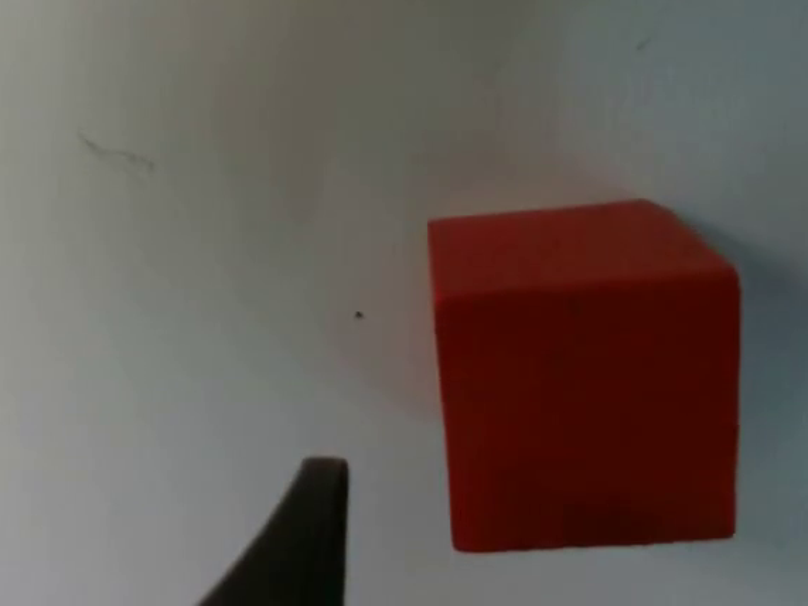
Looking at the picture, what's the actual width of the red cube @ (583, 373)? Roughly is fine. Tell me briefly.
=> The breadth of the red cube @ (583, 373) is about 0.05 m.
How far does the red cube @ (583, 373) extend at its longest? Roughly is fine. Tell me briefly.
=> The true length of the red cube @ (583, 373), not its pixel size, is 0.07 m.
